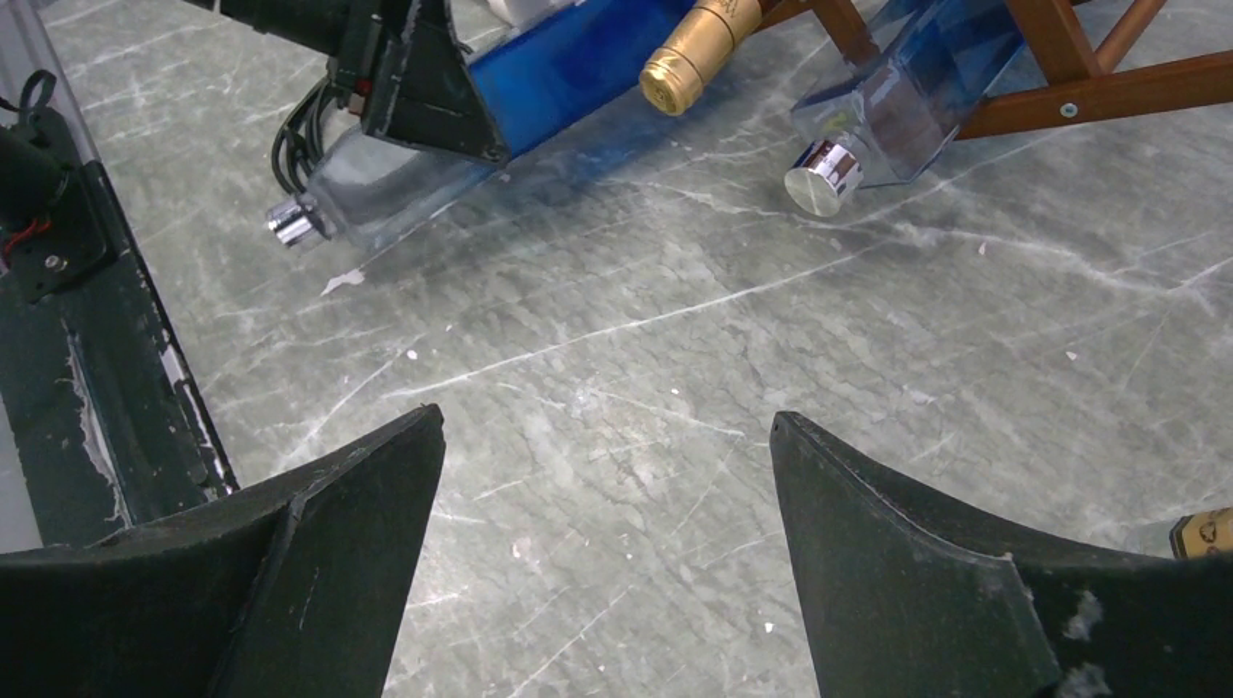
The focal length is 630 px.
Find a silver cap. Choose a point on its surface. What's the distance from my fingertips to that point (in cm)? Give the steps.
Where the fingertips would meet: pixel (603, 425), depth ≈ 14.9 cm
Silver cap: pixel (823, 178), depth ≈ 31.2 cm
Ahead = object depth - fingertip depth = 31.2 - 14.9 = 16.3 cm
Right of the fingertips ≈ 10.3 cm
Down from the fingertips ≈ -10.2 cm
Distance = sqrt(ahead^2 + right^2 + down^2) = sqrt(16.3^2 + 10.3^2 + (-10.2)^2) = 21.8 cm
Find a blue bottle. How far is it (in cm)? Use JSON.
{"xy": [563, 69], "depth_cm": 37.8}
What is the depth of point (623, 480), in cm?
35.6
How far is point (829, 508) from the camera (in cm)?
10.6
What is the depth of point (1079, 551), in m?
0.07
